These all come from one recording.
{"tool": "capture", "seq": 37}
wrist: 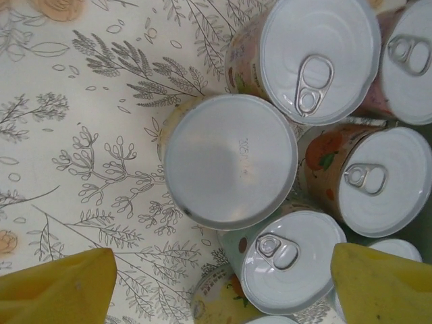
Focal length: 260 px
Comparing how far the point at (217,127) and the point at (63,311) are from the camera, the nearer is the point at (63,311).
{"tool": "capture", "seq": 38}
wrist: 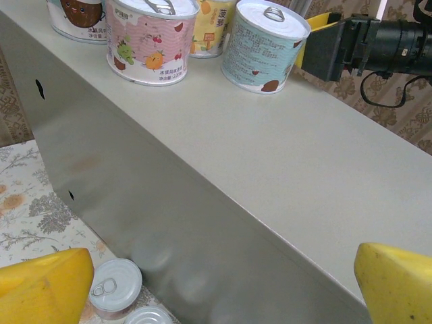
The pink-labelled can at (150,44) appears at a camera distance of 205 millimetres.
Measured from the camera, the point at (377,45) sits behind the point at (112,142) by 45 millimetres.
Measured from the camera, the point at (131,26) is 197 millimetres away.
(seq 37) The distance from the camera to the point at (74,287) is 71 millimetres.
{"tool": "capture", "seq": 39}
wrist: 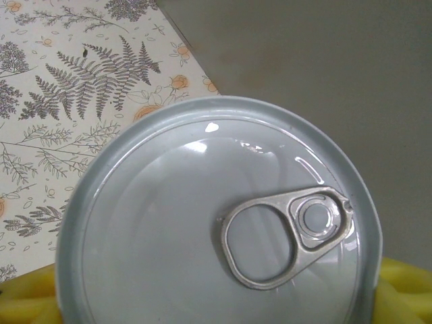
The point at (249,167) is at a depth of 77 millimetres.
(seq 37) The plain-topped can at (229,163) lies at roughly 140 millimetres from the camera.
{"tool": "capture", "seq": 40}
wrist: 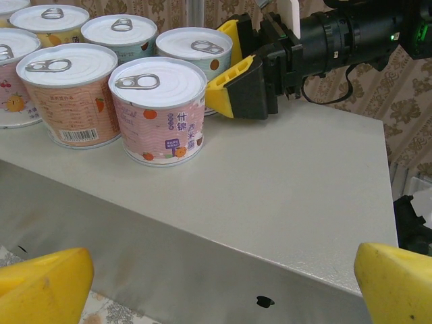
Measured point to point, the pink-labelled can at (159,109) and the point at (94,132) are 79 millimetres apart.
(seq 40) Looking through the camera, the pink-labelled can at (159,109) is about 183 millimetres away.
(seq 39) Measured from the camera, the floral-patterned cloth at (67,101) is 284 millimetres away.
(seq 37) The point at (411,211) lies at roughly 181 millimetres from the camera.
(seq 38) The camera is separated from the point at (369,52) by 281 millimetres.
